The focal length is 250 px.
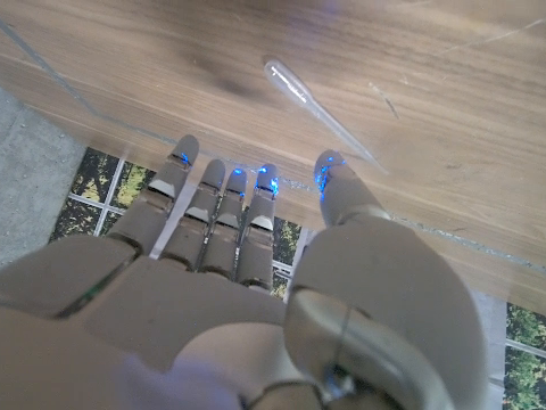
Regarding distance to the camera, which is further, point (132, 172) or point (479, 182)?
point (132, 172)

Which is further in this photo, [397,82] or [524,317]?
[524,317]

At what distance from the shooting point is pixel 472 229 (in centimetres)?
31.2

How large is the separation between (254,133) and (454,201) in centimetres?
21.2

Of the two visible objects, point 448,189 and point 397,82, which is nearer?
point 397,82

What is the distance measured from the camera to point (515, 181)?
0.683 feet

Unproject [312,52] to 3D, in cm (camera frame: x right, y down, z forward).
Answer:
(2.3, -8.5, 15.9)

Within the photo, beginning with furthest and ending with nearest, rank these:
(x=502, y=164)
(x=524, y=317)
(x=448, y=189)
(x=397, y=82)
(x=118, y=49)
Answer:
1. (x=524, y=317)
2. (x=448, y=189)
3. (x=118, y=49)
4. (x=502, y=164)
5. (x=397, y=82)

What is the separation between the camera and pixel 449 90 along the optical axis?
0.504ft

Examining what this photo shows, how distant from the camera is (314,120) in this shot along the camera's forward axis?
22.0cm

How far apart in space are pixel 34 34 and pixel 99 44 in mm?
87

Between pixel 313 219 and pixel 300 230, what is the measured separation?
0.104 meters

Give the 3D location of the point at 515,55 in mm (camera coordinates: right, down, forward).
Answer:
(110, -63, 127)

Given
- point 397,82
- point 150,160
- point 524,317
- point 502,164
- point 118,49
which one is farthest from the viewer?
point 524,317

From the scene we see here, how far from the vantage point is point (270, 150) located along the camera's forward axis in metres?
0.301

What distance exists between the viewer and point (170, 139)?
0.379m

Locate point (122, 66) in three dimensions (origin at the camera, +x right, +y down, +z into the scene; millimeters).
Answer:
(-147, -124, 241)

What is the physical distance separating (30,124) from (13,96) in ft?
0.207

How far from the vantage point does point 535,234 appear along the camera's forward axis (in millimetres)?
273

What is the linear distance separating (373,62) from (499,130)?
90 millimetres

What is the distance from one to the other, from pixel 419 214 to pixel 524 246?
0.111 meters

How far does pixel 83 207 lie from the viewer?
630mm

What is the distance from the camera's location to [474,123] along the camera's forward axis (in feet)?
0.556
